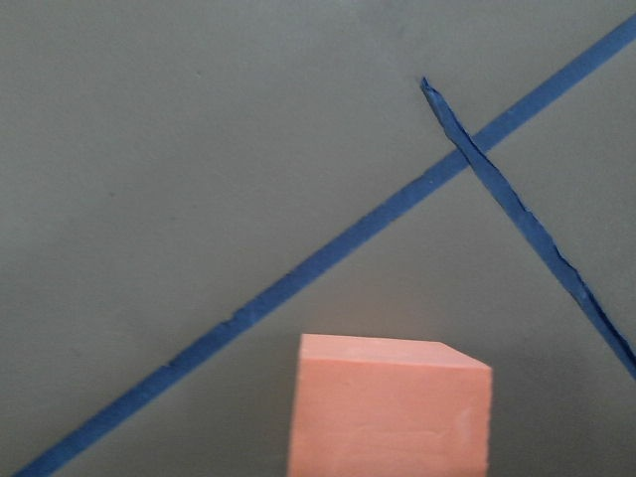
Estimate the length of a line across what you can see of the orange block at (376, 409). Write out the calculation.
Physical size: about 6.1 cm
Edge pixels: (294, 405), (488, 416)
Size in the image = sqrt((488 - 294)^2 + (416 - 405)^2) = 194 px
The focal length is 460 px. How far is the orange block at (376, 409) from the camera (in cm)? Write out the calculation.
Depth = focal length * physical size / size in the image = 460 * 6.1 / 194 = 14.5 cm
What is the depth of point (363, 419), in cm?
14.6
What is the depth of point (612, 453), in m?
0.20
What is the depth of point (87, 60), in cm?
21.4
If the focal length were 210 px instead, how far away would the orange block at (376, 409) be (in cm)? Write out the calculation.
Depth = focal length * physical size / size in the image = 210 * 6.1 / 194 = 6.6 cm
